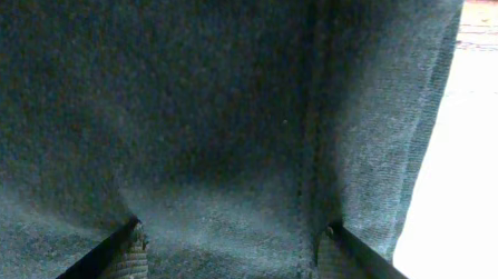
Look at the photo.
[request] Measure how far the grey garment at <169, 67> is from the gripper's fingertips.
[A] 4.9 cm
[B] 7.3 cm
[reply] [A]
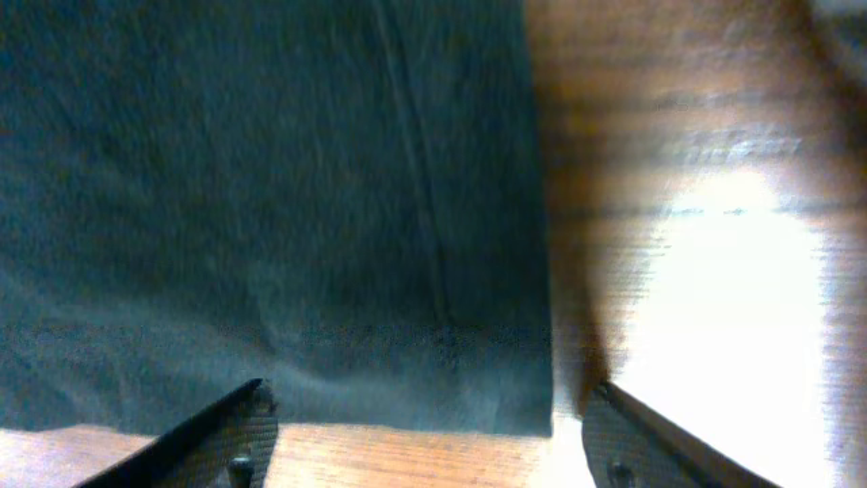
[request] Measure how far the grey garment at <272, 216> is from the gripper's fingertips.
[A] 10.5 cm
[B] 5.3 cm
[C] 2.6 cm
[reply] [B]
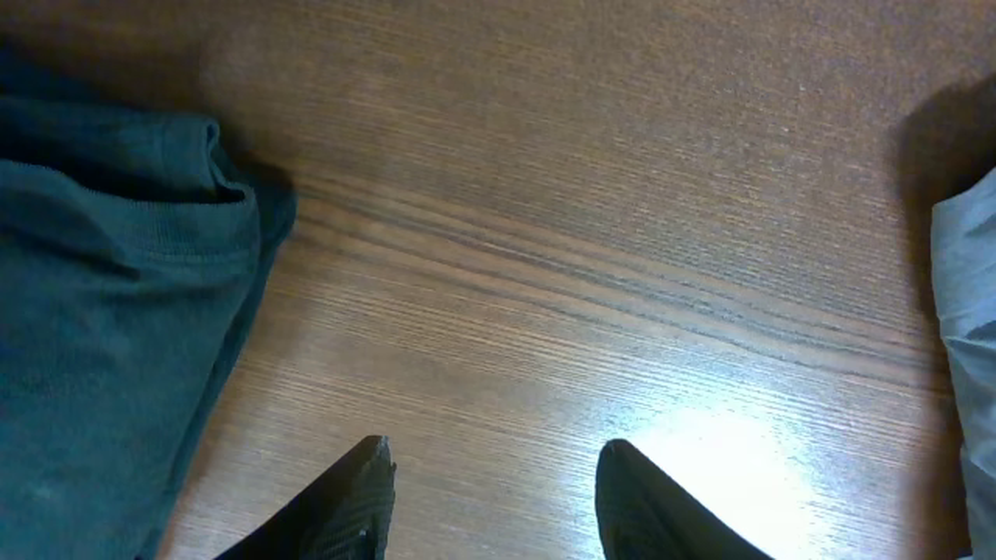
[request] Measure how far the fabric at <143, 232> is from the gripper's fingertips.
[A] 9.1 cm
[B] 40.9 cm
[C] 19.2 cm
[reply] [C]
